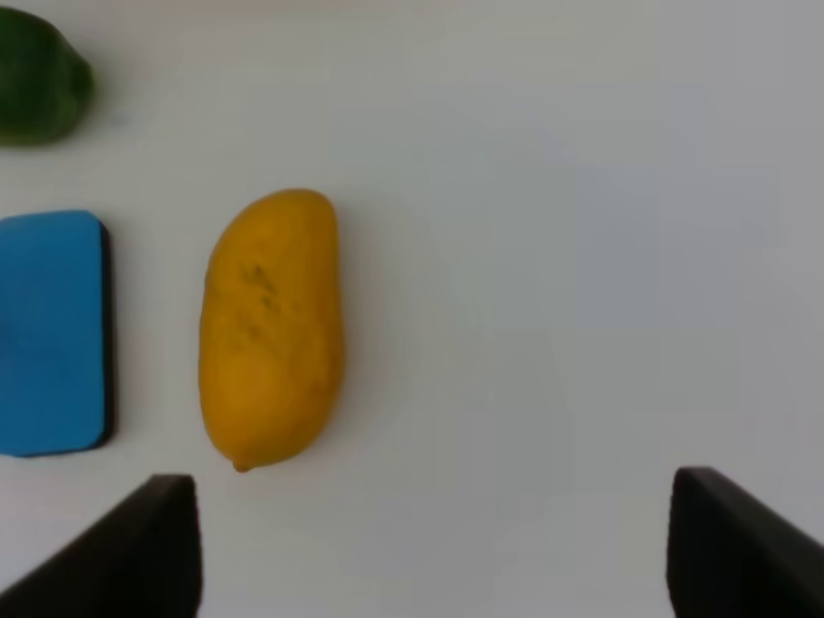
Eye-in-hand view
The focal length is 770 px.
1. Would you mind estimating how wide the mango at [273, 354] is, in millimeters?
roughly 59 mm
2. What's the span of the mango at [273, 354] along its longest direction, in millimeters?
It's about 116 mm long.
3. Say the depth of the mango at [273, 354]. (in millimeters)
About 309 mm.
